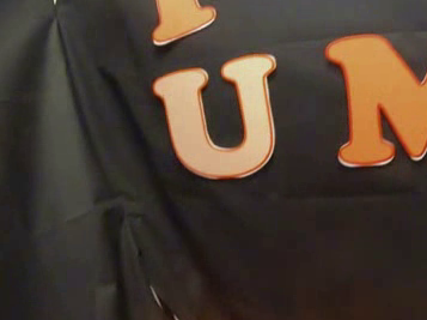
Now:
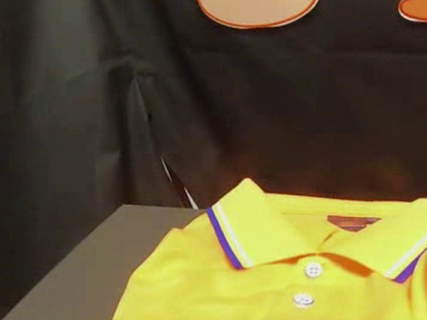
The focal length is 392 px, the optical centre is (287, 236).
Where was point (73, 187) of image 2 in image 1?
[76, 312]
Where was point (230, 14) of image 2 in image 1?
[202, 165]
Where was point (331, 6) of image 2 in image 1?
[284, 156]
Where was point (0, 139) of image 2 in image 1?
[13, 269]
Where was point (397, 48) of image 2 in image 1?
[340, 192]
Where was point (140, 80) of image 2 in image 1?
[131, 221]
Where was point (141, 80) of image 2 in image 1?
[132, 221]
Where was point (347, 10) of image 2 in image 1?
[297, 159]
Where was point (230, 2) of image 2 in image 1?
[201, 154]
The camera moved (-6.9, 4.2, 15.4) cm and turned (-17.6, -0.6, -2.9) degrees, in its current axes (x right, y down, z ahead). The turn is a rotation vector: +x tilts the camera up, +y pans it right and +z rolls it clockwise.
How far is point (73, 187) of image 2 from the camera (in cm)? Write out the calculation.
Match in image 1: (76, 312)
Lens distortion: too large to triangulate
Depth by eye ≈ 80.3 cm
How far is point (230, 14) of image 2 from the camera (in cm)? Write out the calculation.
Match in image 1: (202, 165)
Lens distortion: too large to triangulate
Depth by eye ≈ 71.6 cm
